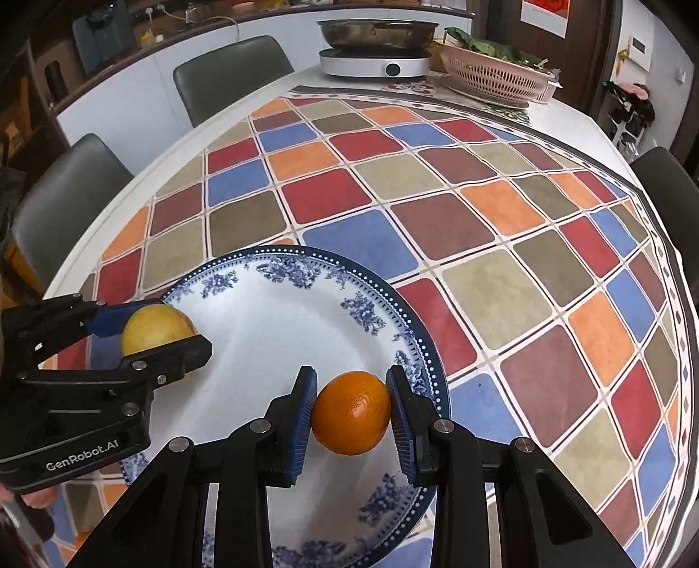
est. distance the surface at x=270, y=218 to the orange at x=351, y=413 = 0.185 m
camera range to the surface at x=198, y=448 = 0.066 m
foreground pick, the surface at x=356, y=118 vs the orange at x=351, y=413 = the orange at x=351, y=413
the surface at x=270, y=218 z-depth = 0.230 m
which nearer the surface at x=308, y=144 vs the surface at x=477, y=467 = the surface at x=477, y=467
